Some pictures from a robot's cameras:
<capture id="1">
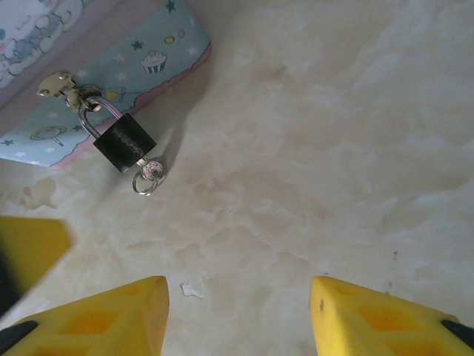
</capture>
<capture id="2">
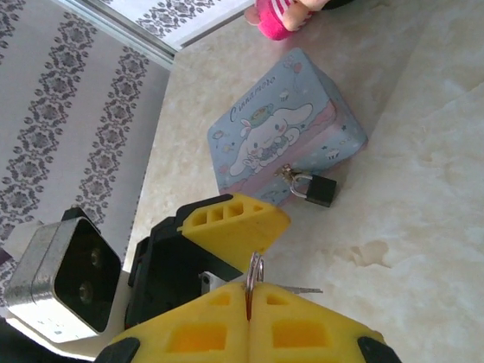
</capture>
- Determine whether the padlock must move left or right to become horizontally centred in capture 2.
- left
